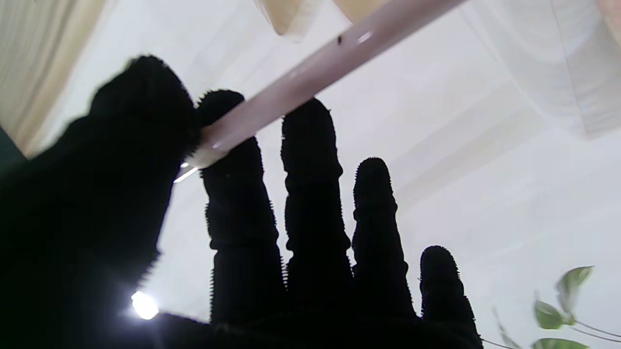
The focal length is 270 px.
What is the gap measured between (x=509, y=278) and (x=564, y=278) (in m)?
0.073

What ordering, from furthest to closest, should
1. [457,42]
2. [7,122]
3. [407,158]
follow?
[7,122], [407,158], [457,42]

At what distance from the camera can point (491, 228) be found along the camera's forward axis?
42.9 cm

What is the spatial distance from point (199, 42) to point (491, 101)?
1.557 ft

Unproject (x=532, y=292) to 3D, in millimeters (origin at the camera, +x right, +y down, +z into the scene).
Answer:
(359, 186, 430)

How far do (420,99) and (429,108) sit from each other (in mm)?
20

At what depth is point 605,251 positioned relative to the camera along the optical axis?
1.232 ft

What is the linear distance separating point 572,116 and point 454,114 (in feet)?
0.470

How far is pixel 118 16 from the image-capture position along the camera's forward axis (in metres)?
0.493

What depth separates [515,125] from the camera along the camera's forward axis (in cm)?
37.8

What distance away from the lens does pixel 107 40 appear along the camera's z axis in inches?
20.24

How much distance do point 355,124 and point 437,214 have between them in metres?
0.205

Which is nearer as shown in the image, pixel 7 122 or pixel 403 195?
pixel 403 195

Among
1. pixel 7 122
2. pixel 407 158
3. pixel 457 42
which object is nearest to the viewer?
pixel 457 42

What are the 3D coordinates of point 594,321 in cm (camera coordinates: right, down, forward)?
(44.1, 22.4, 40.5)

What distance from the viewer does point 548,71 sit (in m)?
0.347

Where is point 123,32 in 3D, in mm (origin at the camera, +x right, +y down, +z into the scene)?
(-363, -278, 499)

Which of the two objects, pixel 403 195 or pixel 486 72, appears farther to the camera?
pixel 403 195

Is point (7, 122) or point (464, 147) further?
point (7, 122)

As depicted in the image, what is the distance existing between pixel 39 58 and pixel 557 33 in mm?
984

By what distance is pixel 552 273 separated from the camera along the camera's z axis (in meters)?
0.411

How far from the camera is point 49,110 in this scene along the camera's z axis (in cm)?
63.4

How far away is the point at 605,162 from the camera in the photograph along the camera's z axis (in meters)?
0.348
